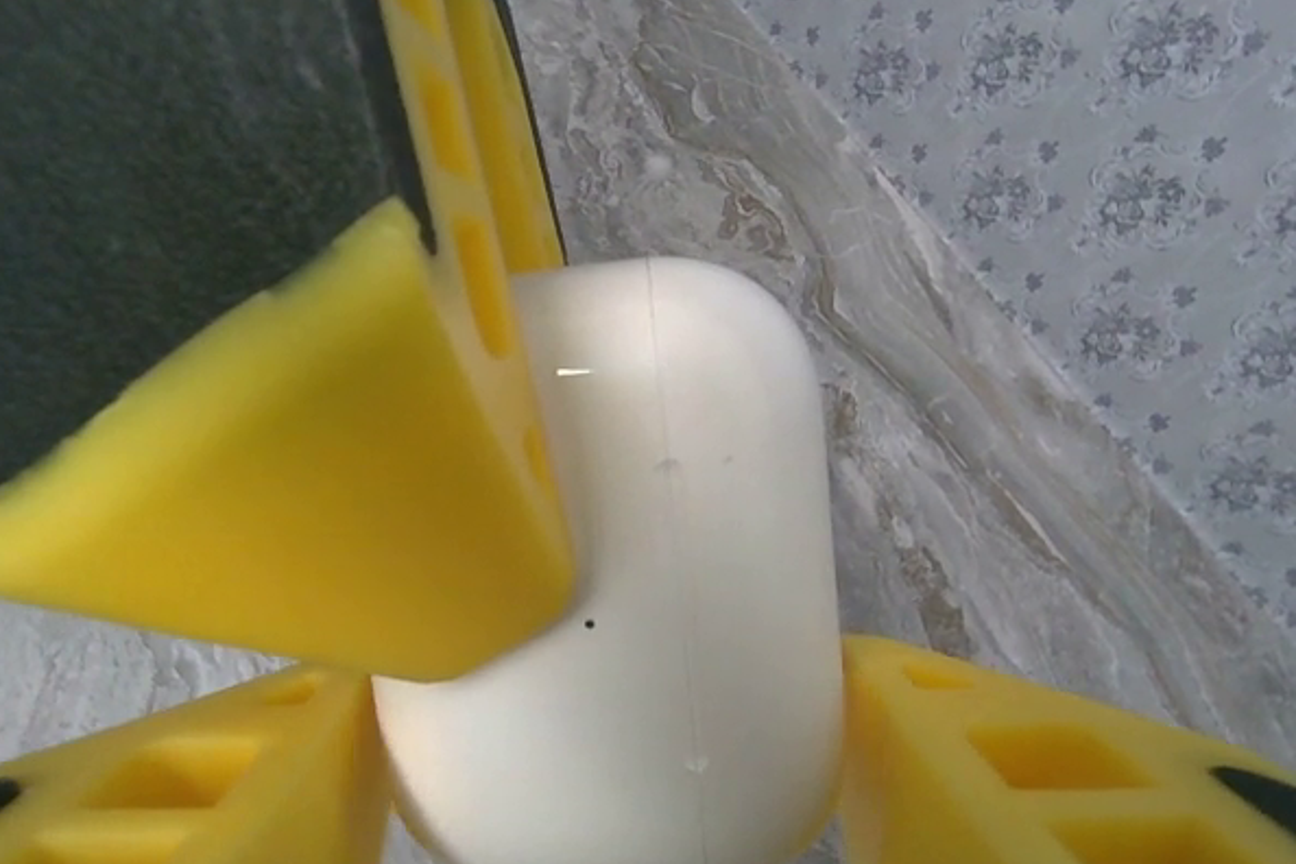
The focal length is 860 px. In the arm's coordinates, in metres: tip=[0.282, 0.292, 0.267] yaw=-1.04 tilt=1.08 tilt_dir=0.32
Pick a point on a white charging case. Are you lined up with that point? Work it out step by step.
White charging case: at (653, 742)
Spot straight below the gripper: (611, 682)
Error right in the image ≈ -0.001 m
Error up in the image ≈ -0.008 m
Image right, in the arm's axes = (cos(yaw), sin(yaw)) = (cos(-1.04), sin(-1.04)) = (0.506, -0.862)
Image up, in the arm's axes = (-sin(yaw), cos(yaw)) = (0.862, 0.506)
Move = error right * image right + error up * image up = -0.001 * (0.506, -0.862) + (-0.008) * (0.862, 0.506) = (-0.007, -0.003) m
Goal = tip + move = (0.282, 0.292) + (-0.007, -0.003) = (0.275, 0.289) m
Distance to move = sqrt((-0.007)^2 + (-0.003)^2) = 0.008 m
Lined up (within 0.02 m)? 0.008 < 0.02, so yes
